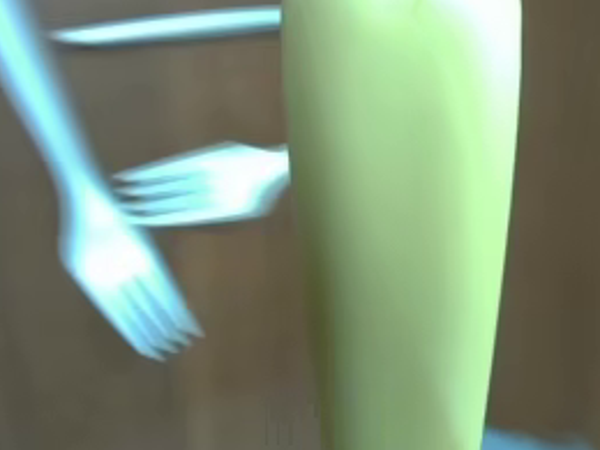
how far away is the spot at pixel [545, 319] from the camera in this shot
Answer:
About 48 cm from the camera.
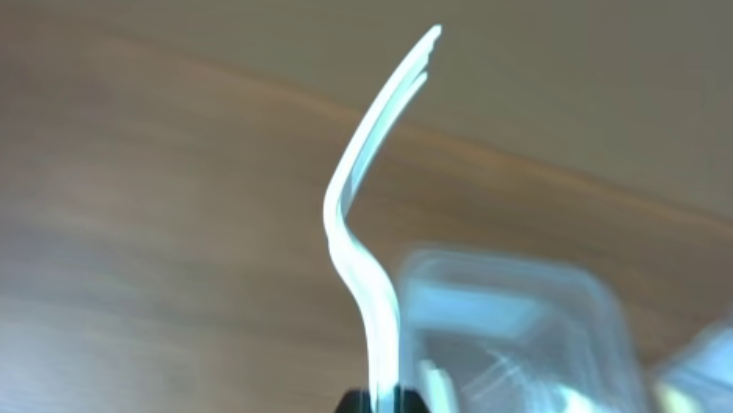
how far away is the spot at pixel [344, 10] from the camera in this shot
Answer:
About 42 cm from the camera.
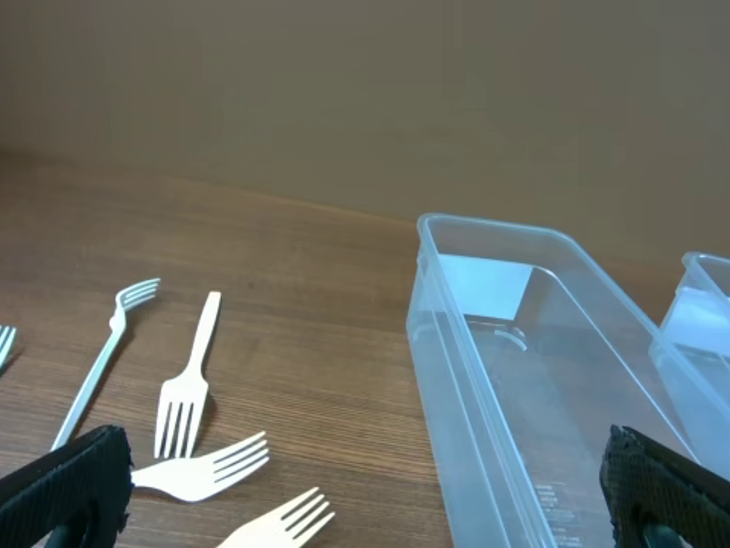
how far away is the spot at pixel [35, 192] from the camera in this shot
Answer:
About 53 cm from the camera.
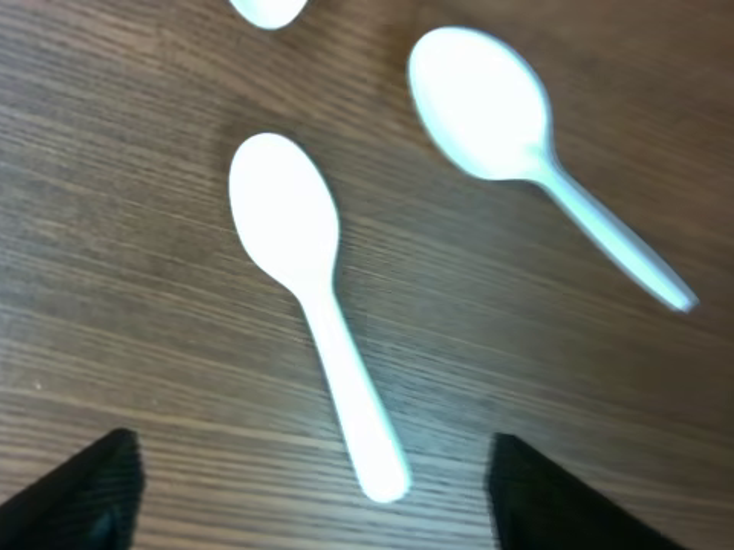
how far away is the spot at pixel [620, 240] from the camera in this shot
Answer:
About 21 cm from the camera.
